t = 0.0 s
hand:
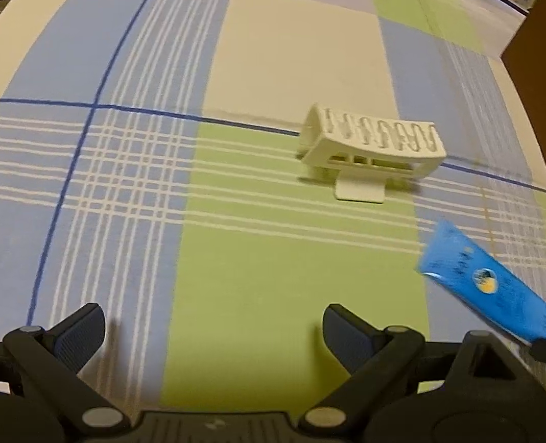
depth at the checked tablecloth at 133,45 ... 25.1 centimeters
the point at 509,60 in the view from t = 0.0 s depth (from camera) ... 35.6 centimeters
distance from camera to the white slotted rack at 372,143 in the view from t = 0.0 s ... 20.3 centimeters
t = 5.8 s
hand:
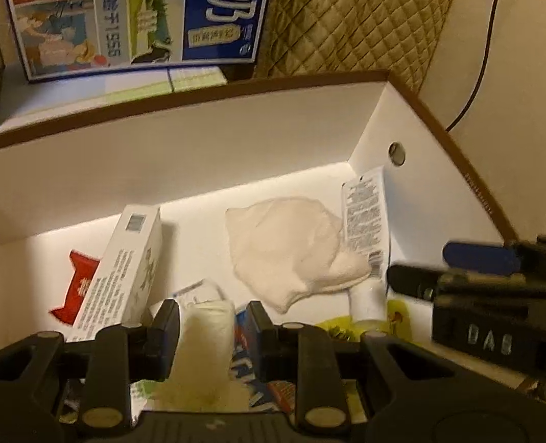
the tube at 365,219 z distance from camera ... 31.9 centimeters
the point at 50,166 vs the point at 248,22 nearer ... the point at 50,166
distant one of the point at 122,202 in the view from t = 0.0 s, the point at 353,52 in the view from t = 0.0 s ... the point at 353,52 in the view from t = 0.0 s
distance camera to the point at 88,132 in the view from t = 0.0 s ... 21.3 centimeters
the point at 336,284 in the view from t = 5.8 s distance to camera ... 27.2 centimeters
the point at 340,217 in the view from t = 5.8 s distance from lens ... 34.2 centimeters
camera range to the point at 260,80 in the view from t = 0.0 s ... 26.0 centimeters
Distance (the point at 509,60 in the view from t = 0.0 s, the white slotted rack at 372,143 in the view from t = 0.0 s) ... 31.0 centimeters
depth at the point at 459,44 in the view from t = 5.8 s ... 60.3 centimeters
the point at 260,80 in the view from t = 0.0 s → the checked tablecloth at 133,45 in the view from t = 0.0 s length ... 10.0 centimeters
